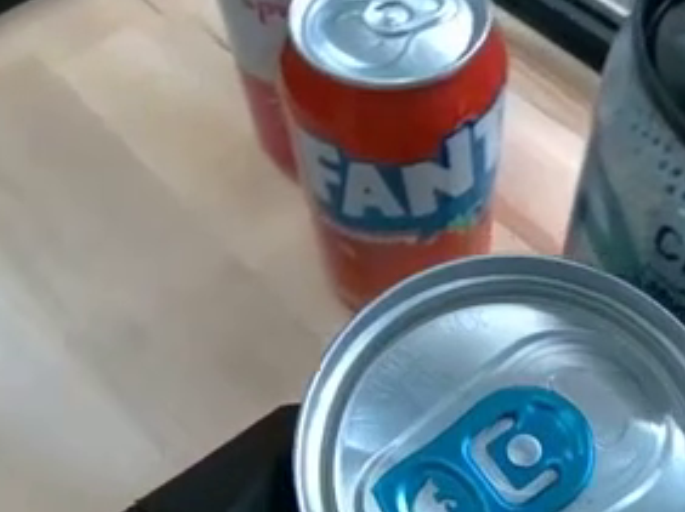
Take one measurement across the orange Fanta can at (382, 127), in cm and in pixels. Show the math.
Actual span ≈ 6.1 cm
Endpoints: (294, 145), (504, 103)
Span in pixels = √((504 - 294)² + (145 - 103)²) = 214 px
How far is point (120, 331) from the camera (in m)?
0.298
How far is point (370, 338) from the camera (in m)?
0.099
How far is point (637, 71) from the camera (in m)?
0.092
